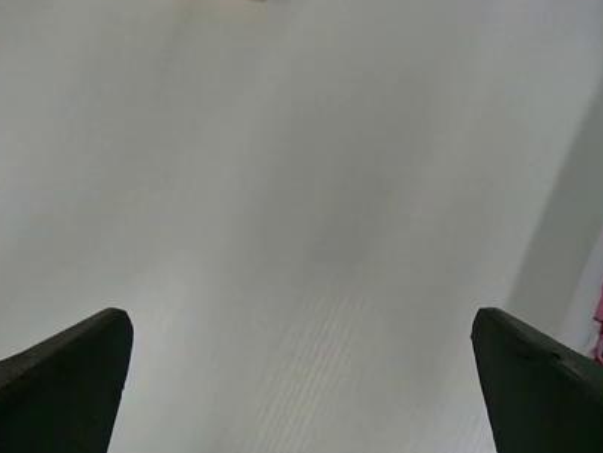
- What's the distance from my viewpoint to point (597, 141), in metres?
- ~0.38 m
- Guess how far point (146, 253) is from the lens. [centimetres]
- ~44 cm
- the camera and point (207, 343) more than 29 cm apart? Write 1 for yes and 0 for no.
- 1
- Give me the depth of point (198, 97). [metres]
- ~0.45 m
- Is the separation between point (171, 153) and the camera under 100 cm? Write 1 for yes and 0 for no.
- 1
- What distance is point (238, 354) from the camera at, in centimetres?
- ~41 cm
